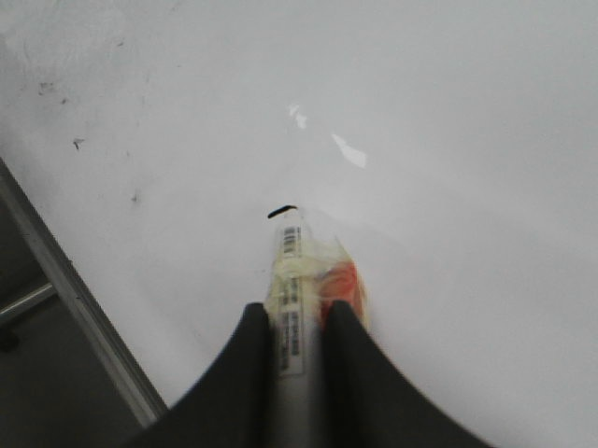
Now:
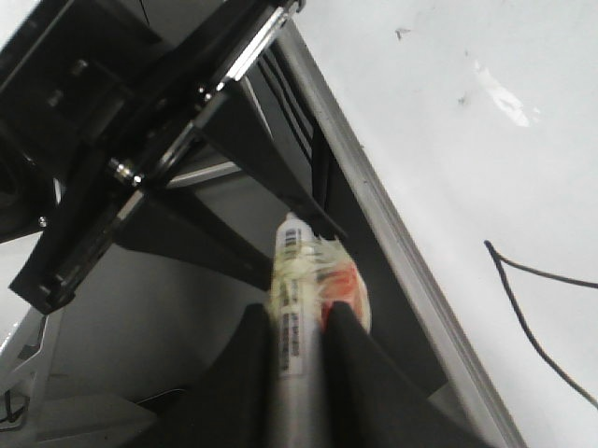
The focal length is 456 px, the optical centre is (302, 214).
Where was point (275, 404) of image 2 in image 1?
on the gripper
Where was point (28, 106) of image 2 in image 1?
moved
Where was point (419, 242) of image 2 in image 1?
[132, 348]
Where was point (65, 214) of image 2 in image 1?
moved
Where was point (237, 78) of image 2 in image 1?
moved
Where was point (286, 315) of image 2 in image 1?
moved
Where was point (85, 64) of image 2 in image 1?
moved
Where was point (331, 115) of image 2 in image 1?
[38, 235]
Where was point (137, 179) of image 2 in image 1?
moved
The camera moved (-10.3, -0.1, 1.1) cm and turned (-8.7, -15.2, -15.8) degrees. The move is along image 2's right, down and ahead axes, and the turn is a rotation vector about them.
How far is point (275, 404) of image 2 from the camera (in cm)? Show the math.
In image 1: it moves with the camera, so can't triangulate
Depth by eye ≈ 9.1 cm
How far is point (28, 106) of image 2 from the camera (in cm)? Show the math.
In image 1: it moved, so can't triangulate
Depth by eye ≈ 15.0 cm
